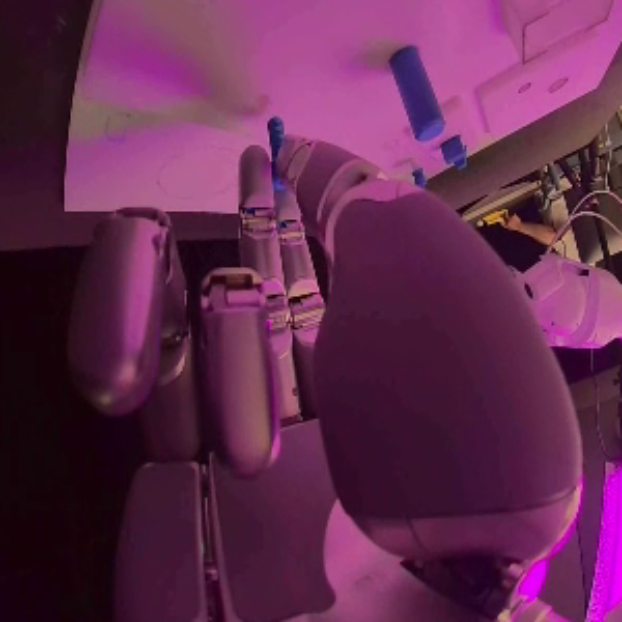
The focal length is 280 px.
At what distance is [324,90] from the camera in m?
0.136

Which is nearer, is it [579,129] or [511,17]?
[511,17]

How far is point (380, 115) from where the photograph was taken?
0.173m

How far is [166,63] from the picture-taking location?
0.294 feet

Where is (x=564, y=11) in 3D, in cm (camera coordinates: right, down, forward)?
(13.1, -12.2, 6.8)

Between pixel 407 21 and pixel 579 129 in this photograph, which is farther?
pixel 579 129

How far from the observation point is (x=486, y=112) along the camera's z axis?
190 millimetres

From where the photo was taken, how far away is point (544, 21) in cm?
7.7

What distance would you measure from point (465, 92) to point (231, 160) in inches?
7.16

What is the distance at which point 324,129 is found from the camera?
174 millimetres

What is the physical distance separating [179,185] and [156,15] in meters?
0.123

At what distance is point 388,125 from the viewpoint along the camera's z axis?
0.188 metres

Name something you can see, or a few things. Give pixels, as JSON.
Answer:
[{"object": "thin blue peg", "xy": [276, 137]}]

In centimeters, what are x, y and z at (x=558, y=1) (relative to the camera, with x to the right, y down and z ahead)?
(12.1, -11.9, 6.4)

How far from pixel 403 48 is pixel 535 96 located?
18.7 centimetres

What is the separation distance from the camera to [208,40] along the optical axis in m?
0.087

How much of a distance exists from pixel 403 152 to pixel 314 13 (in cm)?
17.8
